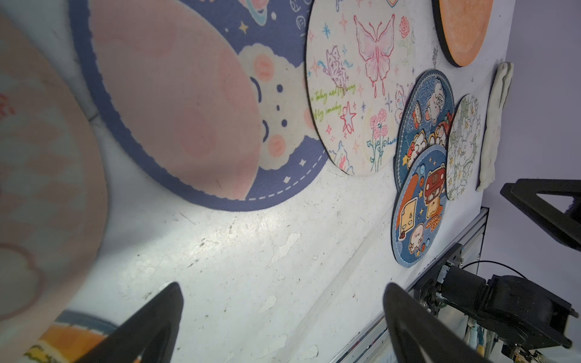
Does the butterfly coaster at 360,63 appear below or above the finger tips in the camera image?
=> above
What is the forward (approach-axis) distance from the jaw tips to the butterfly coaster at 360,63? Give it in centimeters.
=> 14.9 cm
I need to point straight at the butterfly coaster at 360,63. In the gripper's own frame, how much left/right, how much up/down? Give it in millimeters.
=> 67 mm to the right; 92 mm up
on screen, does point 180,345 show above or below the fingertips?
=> below
